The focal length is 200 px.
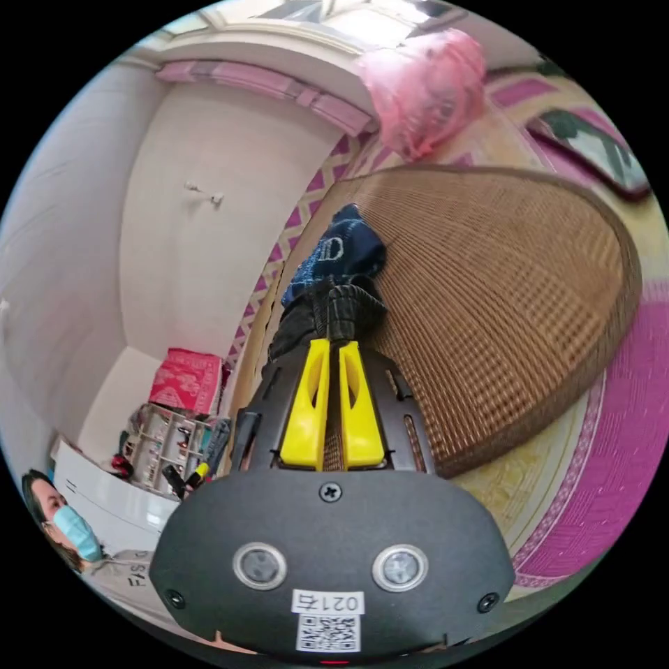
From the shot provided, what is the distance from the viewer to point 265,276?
214.4 cm

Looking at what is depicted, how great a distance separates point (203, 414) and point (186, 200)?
8.715 ft

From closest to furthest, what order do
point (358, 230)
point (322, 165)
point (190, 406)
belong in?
point (358, 230) < point (322, 165) < point (190, 406)

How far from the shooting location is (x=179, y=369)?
246.3cm

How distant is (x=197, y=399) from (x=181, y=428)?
579 millimetres

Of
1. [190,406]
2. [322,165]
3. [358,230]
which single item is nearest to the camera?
[358,230]

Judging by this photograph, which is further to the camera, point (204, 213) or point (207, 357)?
point (207, 357)

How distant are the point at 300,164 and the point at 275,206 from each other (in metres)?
0.463

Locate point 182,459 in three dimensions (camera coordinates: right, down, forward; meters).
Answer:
(-2.180, 1.746, 1.989)

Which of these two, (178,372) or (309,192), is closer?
(309,192)

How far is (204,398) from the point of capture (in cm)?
244.5

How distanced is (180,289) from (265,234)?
131.8 centimetres

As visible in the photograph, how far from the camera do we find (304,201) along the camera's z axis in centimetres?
163.3

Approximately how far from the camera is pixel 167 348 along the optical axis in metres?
2.590

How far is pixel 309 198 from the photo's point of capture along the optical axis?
161.9cm

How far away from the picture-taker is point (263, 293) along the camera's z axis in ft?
7.465

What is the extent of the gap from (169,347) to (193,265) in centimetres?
161.8

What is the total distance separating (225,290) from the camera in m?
2.176

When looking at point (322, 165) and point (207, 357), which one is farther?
point (207, 357)

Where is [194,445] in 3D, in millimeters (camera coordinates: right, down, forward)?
(-2110, 1622, 2262)

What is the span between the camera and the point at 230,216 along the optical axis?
1626 millimetres

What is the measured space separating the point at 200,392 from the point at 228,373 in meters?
0.595

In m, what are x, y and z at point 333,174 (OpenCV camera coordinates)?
(-0.015, -1.425, 1.461)
